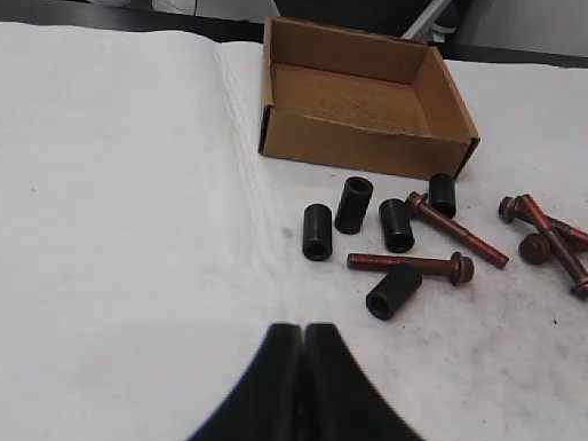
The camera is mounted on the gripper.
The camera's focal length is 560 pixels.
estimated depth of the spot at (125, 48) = 0.476m
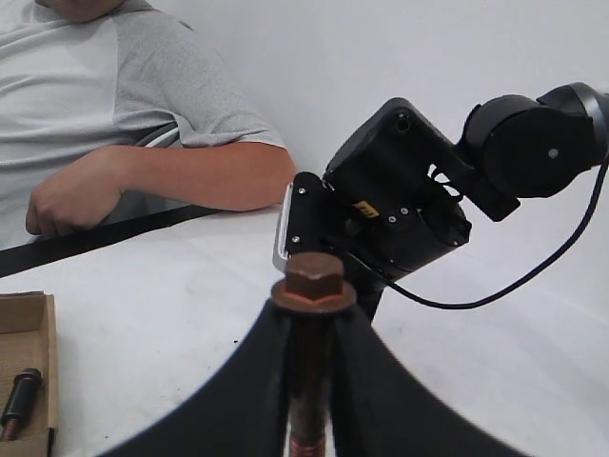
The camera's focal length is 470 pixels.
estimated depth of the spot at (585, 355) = 0.596m
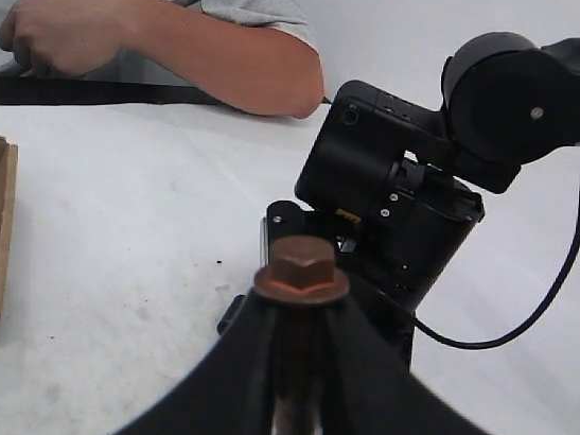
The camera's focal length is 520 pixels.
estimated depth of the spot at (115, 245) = 0.409m
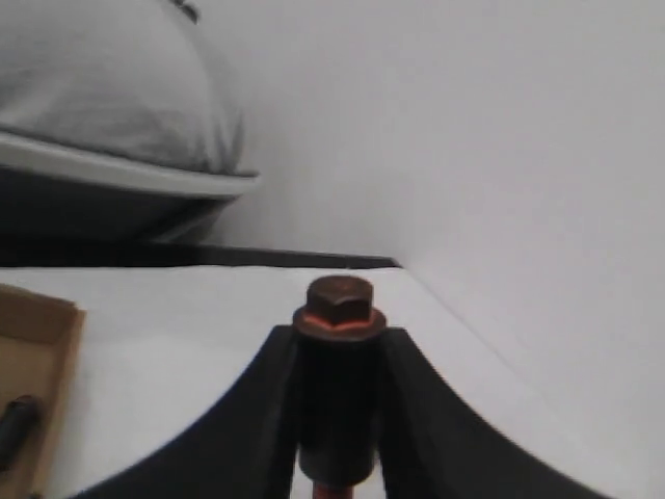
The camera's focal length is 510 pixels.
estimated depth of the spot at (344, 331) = 0.107m
